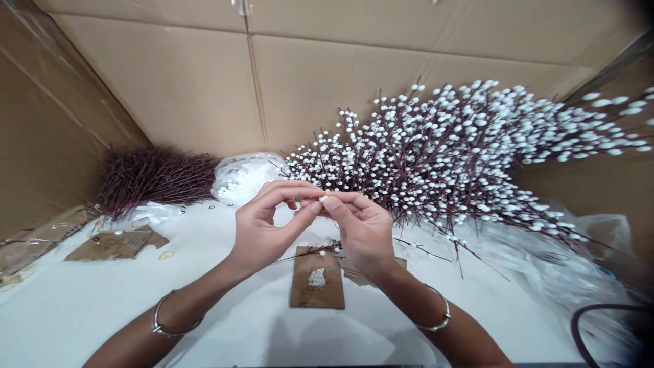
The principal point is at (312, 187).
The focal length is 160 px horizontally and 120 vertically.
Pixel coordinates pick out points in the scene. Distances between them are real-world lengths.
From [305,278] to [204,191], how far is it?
0.407 metres

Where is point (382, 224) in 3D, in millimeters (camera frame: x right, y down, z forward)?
(73, 51, 167)

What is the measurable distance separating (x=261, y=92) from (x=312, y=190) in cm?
40.6

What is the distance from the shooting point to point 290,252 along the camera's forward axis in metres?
0.356

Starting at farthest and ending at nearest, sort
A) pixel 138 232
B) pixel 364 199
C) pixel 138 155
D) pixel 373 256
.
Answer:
1. pixel 138 155
2. pixel 138 232
3. pixel 364 199
4. pixel 373 256

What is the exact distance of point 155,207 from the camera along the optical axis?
1.384ft

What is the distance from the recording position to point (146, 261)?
321 millimetres

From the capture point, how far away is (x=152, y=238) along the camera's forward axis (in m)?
0.363

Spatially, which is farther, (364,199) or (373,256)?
(364,199)

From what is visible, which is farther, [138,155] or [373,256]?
[138,155]

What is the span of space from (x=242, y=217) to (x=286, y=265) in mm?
259

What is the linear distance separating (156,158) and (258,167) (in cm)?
27.3

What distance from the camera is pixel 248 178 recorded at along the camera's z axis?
0.473 metres

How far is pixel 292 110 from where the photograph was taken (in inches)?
16.67

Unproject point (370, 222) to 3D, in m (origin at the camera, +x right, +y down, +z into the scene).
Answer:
(0.061, 0.049, 0.169)

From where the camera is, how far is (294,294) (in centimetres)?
29.0

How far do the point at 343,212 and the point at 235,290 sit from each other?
0.997 feet

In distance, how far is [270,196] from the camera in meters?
0.150

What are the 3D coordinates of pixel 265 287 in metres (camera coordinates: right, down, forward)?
(-0.086, 0.243, 0.294)

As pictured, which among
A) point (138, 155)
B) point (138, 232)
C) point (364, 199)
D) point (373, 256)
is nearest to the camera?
point (373, 256)

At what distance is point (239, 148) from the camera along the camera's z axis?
52.0 cm

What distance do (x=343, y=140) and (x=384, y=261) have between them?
1.217ft

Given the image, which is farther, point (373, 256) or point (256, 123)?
point (256, 123)
